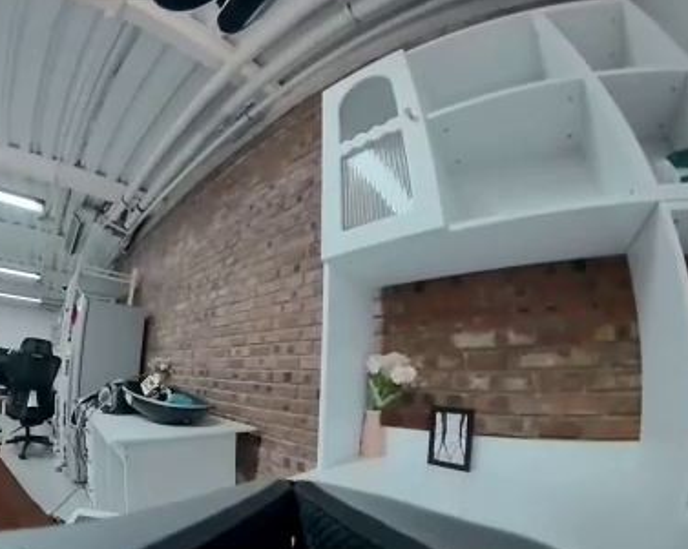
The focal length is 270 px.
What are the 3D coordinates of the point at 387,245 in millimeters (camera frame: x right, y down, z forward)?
(100, -67, 645)

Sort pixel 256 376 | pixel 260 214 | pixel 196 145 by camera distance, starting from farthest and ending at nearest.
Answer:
1. pixel 196 145
2. pixel 260 214
3. pixel 256 376

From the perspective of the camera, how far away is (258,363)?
1.20m

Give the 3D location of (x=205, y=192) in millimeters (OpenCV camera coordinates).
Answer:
(-1087, -706, 2080)

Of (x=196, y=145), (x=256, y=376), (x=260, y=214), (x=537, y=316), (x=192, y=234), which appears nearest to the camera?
(x=537, y=316)

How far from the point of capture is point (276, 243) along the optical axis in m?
1.38

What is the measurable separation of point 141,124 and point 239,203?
1.38 metres

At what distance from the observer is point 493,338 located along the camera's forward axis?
29.00 inches

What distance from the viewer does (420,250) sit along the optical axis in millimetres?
664

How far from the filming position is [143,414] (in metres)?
0.99

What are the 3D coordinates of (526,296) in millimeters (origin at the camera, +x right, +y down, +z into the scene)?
(510, 41, 727)

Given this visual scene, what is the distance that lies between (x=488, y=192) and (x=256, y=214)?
1188mm

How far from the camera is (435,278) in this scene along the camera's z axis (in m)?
0.89

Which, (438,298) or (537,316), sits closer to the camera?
(537,316)

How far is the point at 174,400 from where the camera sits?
1.03 meters

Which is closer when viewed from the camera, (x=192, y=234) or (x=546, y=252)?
(x=546, y=252)

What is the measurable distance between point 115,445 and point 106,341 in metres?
1.62

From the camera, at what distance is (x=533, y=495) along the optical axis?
0.39 metres

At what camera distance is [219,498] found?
7.0cm

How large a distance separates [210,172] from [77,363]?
6.210ft

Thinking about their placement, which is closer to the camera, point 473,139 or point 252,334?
point 473,139

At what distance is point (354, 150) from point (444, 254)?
0.37m

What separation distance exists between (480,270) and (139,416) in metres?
1.49
